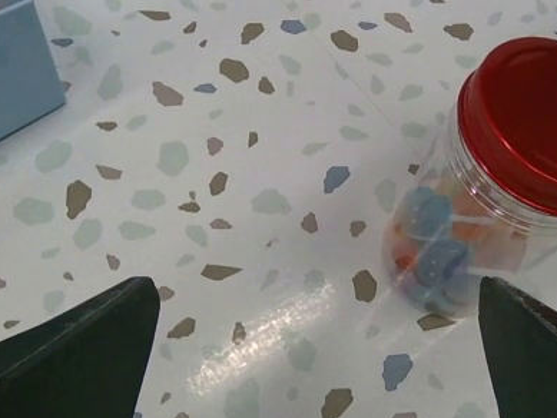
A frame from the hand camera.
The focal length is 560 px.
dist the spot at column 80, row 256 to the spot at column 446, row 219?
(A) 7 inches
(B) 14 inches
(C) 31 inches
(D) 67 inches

(A)

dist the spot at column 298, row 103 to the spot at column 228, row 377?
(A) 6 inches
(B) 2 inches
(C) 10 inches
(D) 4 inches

(A)

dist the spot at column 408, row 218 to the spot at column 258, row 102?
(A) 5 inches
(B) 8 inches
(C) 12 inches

(A)

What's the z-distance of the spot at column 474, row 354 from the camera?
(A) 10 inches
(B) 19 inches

(A)

